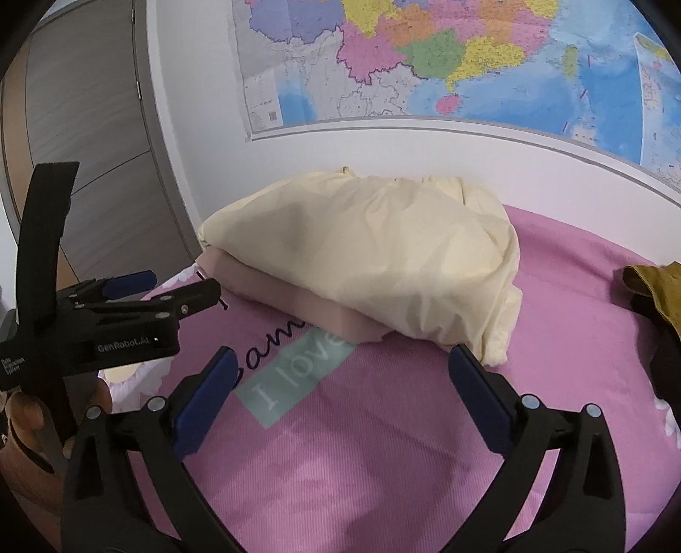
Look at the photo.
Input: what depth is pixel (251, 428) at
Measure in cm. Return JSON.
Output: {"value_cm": 16.4}
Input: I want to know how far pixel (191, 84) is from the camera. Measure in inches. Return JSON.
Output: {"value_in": 25.3}
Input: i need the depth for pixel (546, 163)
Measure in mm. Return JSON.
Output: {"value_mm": 230}
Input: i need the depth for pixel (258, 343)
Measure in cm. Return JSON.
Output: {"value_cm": 23.7}
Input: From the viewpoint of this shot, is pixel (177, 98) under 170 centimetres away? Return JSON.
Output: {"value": true}
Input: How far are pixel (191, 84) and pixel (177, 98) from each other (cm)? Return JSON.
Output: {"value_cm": 21.5}
